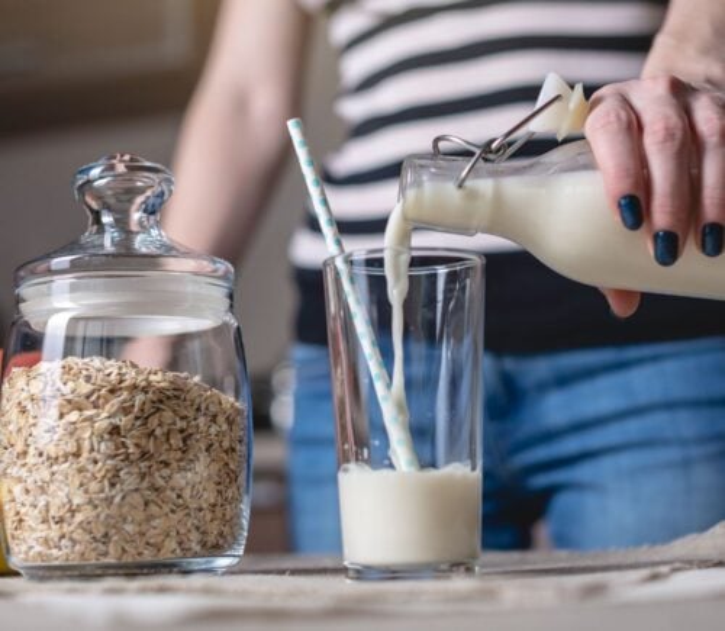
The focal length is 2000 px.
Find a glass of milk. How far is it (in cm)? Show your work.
Location: (431, 399)
Opposite edges: (411, 576), (413, 248)
Apparent span = sqrt((413 - 411)**2 + (576 - 248)**2) = 328 px
True span ~ 14.1 cm
Distance from the camera = focal length * true span / apparent span = 2000 * 14.1 / 328 = 86.0 cm
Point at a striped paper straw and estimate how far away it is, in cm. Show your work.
Location: (357, 308)
Opposite edges: (290, 119), (412, 470)
Apparent span = sqrt((412 - 290)**2 + (470 - 119)**2) = 372 px
True span ~ 16.0 cm
Distance from the camera = focal length * true span / apparent span = 2000 * 16.0 / 372 = 86.0 cm
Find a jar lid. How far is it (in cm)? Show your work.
Location: (123, 261)
Opposite edges: (19, 267), (231, 276)
Apparent span = sqrt((231 - 19)**2 + (276 - 267)**2) = 212 px
True span ~ 9.6 cm
Distance from the camera = focal length * true span / apparent span = 2000 * 9.6 / 212 = 90.6 cm
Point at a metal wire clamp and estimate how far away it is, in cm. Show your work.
Location: (495, 144)
Opposite edges: (435, 154), (560, 99)
Apparent span = sqrt((560 - 435)**2 + (154 - 99)**2) = 137 px
True span ~ 6.1 cm
Distance from the camera = focal length * true span / apparent span = 2000 * 6.1 / 137 = 89.1 cm
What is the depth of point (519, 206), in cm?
89.8
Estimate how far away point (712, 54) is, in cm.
101.7
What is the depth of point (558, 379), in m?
1.203
